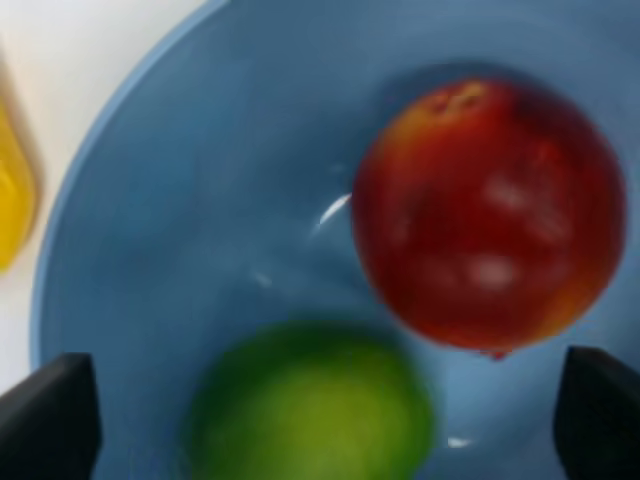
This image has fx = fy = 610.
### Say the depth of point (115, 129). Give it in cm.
17.3 cm

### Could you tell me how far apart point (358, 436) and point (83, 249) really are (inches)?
3.9 in

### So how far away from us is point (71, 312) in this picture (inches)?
7.0 in

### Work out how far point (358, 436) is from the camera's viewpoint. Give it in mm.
189 mm

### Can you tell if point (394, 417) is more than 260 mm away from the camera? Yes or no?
no

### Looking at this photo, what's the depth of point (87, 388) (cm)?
10.3 cm

